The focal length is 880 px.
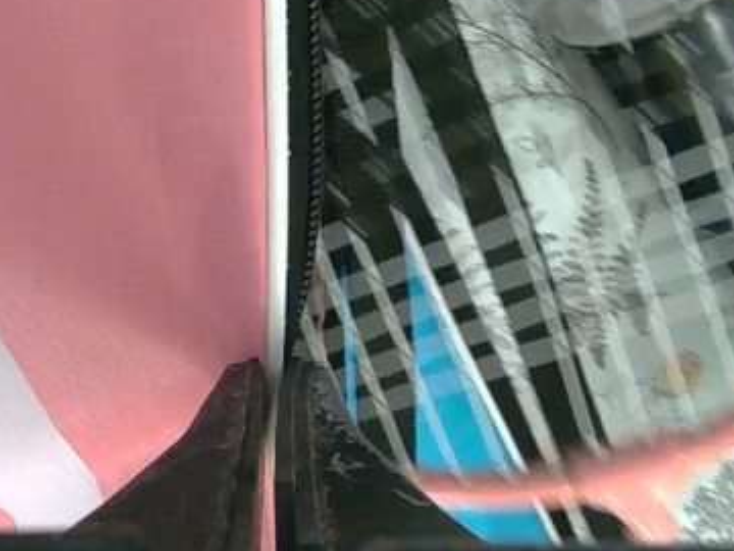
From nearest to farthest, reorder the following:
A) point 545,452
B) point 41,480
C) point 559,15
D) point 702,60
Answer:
point 41,480 → point 702,60 → point 559,15 → point 545,452

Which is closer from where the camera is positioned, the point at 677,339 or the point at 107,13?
the point at 107,13

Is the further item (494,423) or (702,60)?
(494,423)

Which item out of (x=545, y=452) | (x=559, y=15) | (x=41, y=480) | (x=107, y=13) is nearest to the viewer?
(x=107, y=13)

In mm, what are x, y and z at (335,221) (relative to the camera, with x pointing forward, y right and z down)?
(262, -10, -16)

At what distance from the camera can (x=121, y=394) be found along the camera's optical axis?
0.162 metres

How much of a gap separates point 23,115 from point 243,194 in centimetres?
4.1

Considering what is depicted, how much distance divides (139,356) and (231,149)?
0.044 meters

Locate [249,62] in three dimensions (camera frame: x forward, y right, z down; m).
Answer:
(0.134, -0.018, -0.033)

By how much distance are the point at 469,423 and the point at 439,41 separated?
11.7 centimetres

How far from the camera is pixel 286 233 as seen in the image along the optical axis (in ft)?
0.450

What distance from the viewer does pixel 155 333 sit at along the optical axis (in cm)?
15.4

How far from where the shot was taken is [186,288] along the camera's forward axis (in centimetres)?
14.9

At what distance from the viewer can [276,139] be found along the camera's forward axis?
0.441 ft

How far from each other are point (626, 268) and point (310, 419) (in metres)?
0.221

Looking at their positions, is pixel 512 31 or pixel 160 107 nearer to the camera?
pixel 160 107

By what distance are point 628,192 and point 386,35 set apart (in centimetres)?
10.2

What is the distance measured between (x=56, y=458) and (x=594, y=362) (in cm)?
20.4

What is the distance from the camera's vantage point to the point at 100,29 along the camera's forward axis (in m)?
0.137

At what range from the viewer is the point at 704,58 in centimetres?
22.3

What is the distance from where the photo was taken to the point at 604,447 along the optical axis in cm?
33.3

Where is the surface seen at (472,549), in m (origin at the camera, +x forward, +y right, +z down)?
(0.033, 0.004, 0.010)

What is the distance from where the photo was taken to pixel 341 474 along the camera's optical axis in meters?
0.092
